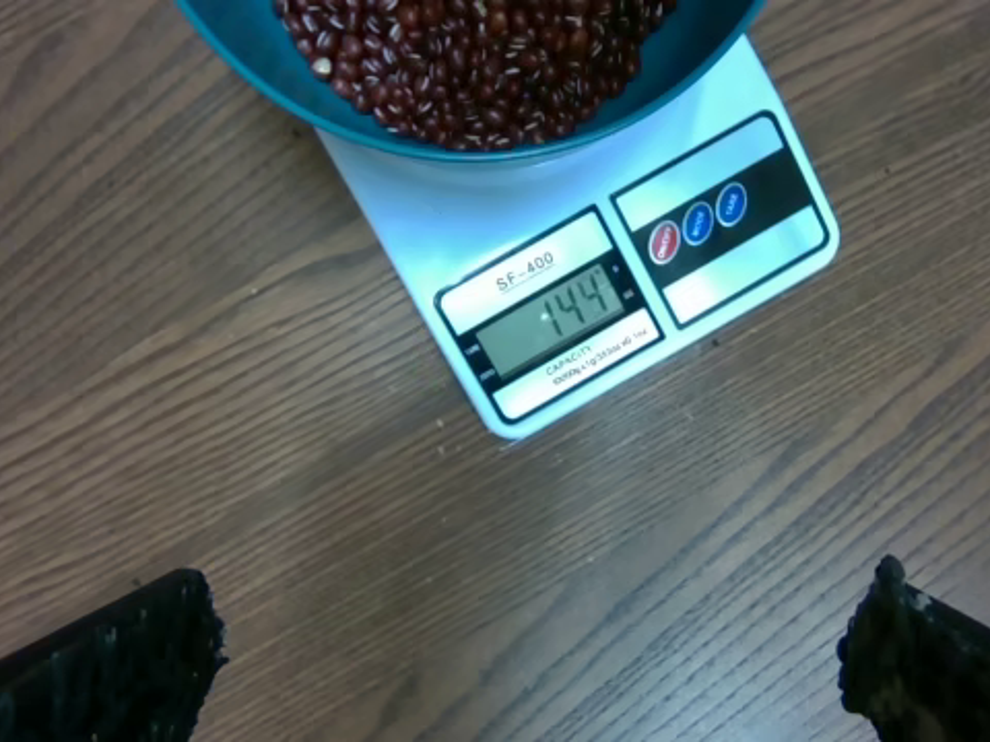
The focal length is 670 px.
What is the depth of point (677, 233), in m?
0.244
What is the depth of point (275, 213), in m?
0.255
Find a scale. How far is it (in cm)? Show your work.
Location: (578, 258)
Opposite edges: (411, 291), (774, 90)
Size in the image = √((774 − 411)² + (291 − 90)²) = 415 px
Physical size ≈ 15.0 cm
Distance = focal length × physical size / size in the image = 670 × 15.0 / 415 = 24.2 cm
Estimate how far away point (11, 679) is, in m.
0.063
